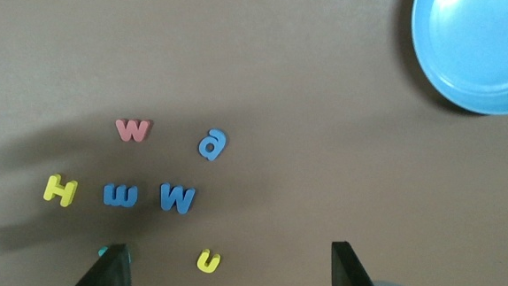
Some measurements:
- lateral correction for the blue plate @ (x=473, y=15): Right
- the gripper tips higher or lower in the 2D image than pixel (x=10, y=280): Higher
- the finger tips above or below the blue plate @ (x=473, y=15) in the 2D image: Below
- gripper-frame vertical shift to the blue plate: Up by 14.9 cm
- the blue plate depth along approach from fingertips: 20.9 cm
